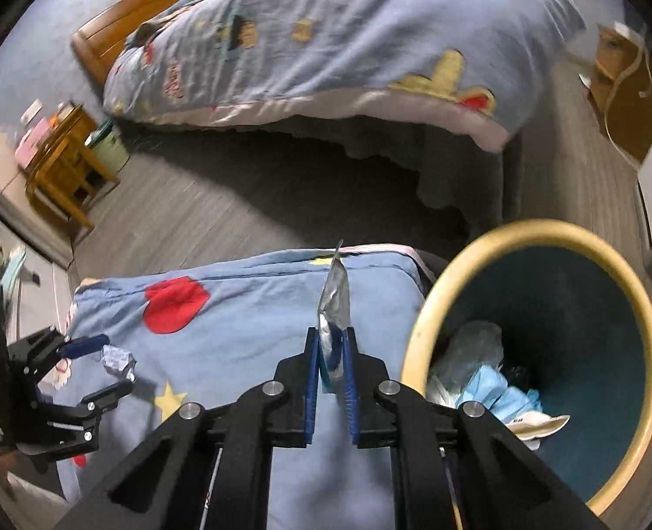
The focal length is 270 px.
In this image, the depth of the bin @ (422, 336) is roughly 0.152 m.
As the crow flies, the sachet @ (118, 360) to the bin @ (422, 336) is 0.257 m.
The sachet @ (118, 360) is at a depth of 0.182 m.
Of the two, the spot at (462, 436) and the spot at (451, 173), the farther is the spot at (451, 173).
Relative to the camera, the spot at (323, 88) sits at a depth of 0.239 m.
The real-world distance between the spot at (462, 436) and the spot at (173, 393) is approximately 0.245 m.
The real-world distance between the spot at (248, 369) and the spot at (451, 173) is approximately 0.329 m.
